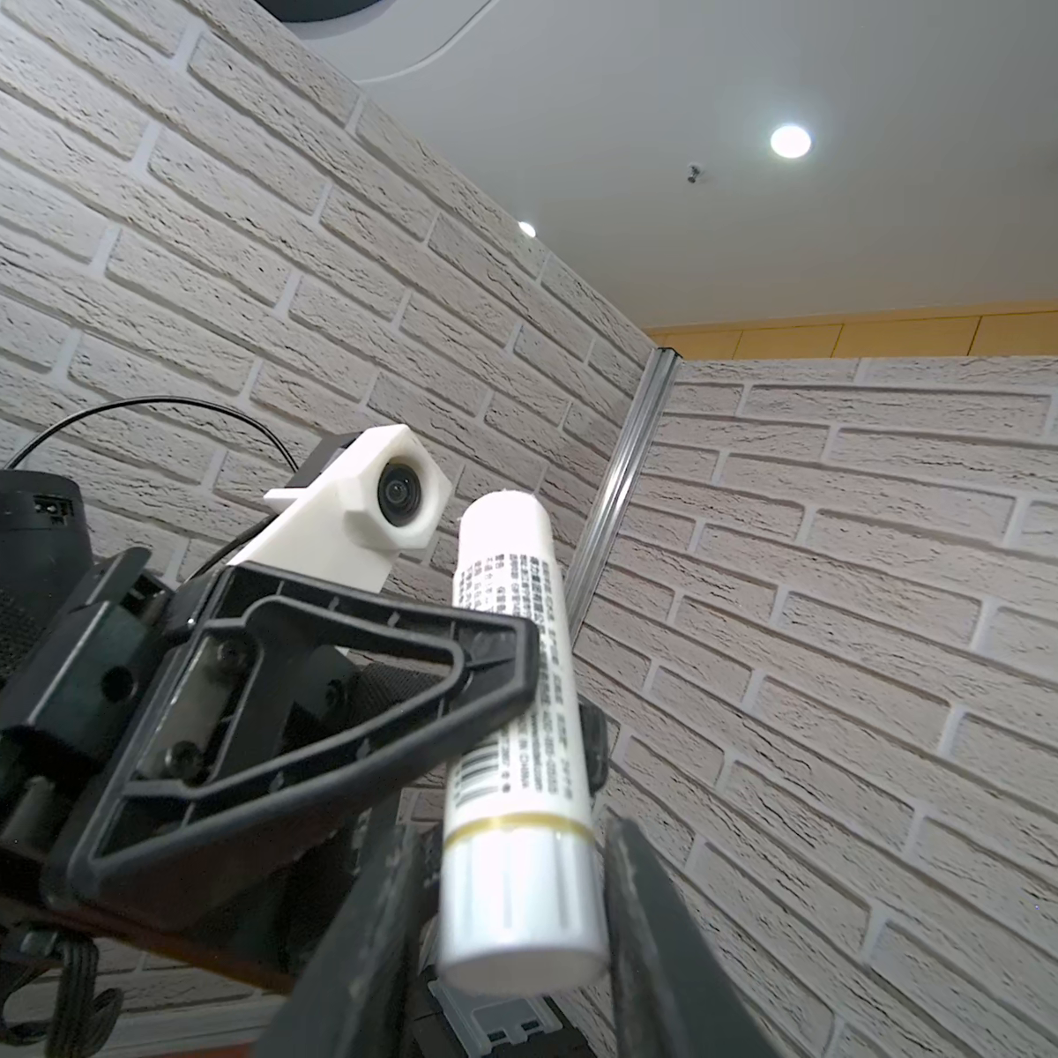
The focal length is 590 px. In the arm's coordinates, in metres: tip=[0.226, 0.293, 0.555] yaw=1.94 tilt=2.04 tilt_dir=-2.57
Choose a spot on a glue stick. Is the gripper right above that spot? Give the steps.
Glue stick: pixel (525, 942)
Spot straight below the gripper: (520, 857)
Offset right in the picture ≈ 0.002 m
Offset up in the picture ≈ -0.015 m
Picture right, in the arm's axes = (cos(yaw), sin(yaw)) = (cos(1.94), sin(1.94)) = (-0.361, 0.933)
Picture up, in the arm's axes = (-sin(yaw), cos(yaw)) = (-0.933, -0.361)
Move = offset right × picture right + offset up × picture up = 0.002 × (-0.361, 0.933) + (-0.015) × (-0.933, -0.361) = (0.013, 0.007) m
Goal = tip + move = (0.226, 0.293) + (0.013, 0.007) = (0.239, 0.300) m
Distance to move = √(0.013² + 0.007²) = 0.015 m
Lined up (within 0.02 m)? 0.015 < 0.02, so yes
